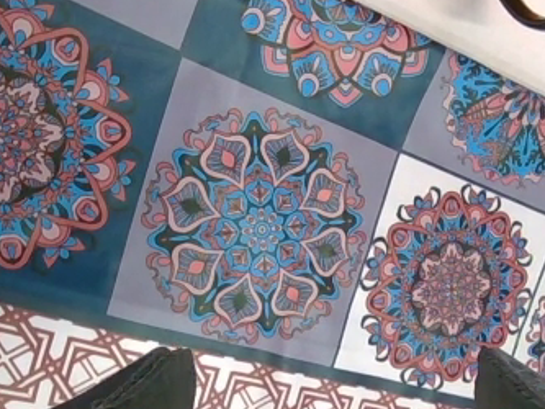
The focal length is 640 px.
Say whether the cloth located at (203,154) is left of the gripper.
Answer: Yes
Is the cloth located at (203,154) still farther away than 10 inches along the line the tool tip is pointing?
Answer: No
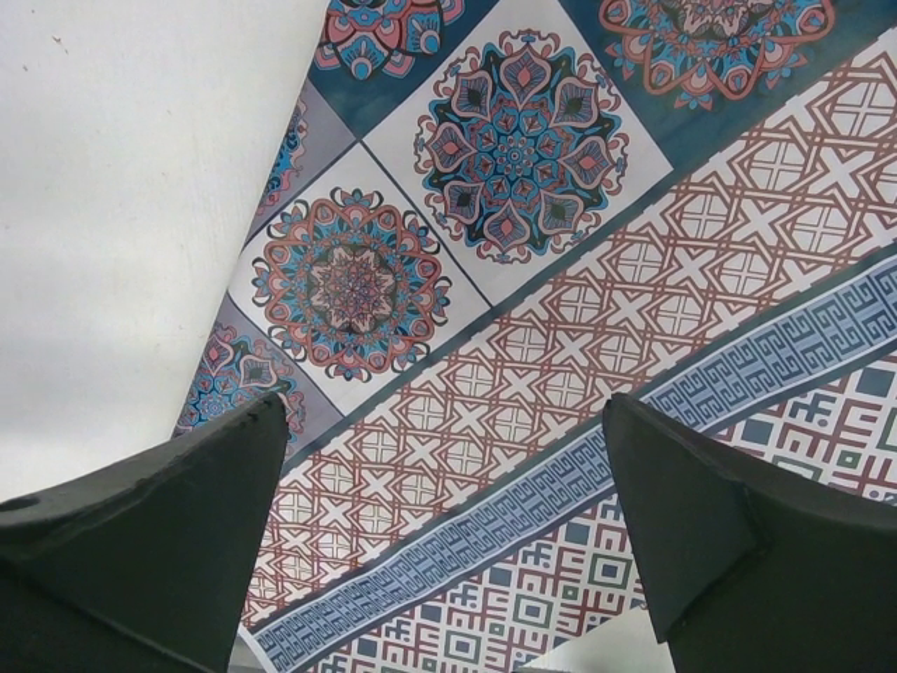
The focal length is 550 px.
Say whether the cloth located at (537,209) is left of the gripper.
Answer: No
Is the cloth located at (537,209) still farther away than 3 inches along the line the tool tip is pointing?
Answer: Yes
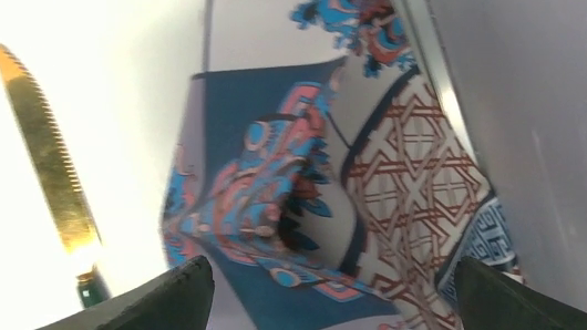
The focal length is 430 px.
Say whether the dark green handle located at (91,286) is left of the gripper.
Answer: Yes
Is the dark green handle located at (91,286) still farther away than 3 inches along the line the tool tip is pointing?
Answer: No
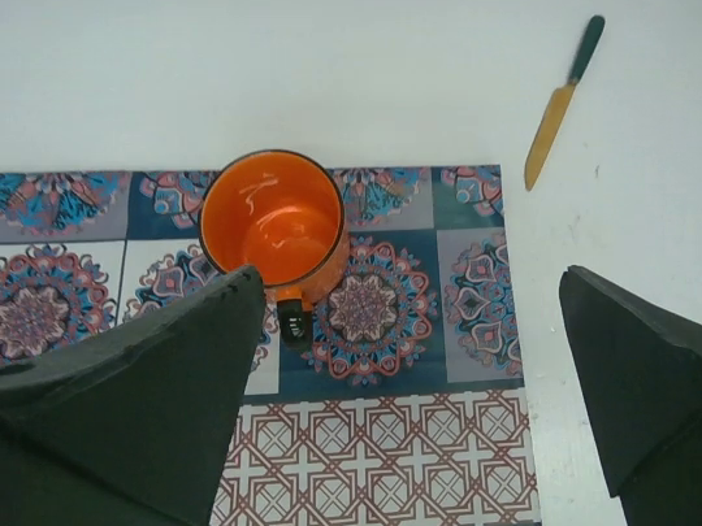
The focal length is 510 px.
Say whether the knife located at (559,103) is left of the gripper.
Answer: No
Is the knife located at (559,103) still farther away than 20 inches along the line the tool tip is pointing?
Answer: No
